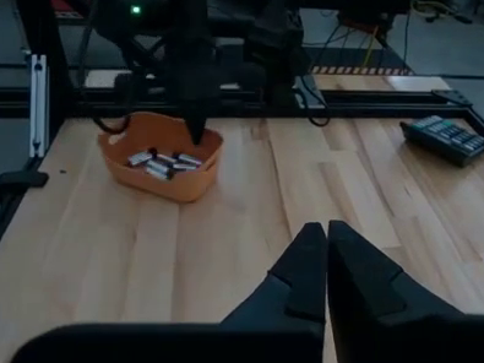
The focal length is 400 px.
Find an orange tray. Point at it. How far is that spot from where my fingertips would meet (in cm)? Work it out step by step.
Where the fingertips would meet: pixel (317, 240), depth ≈ 10.9 cm
Orange tray: pixel (156, 131), depth ≈ 55.9 cm
Ahead = object depth − fingertip depth = 55.9 − 10.9 = 45.0 cm
Right of the fingertips ≈ -18.2 cm
Down from the fingertips ≈ -7.5 cm
Total distance = √(ahead² + right² + down²) = √(45.0² + (-18.2)² + (-7.5)²) = 49.1 cm
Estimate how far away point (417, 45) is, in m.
3.456
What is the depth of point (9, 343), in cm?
35.9
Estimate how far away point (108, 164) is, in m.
0.539
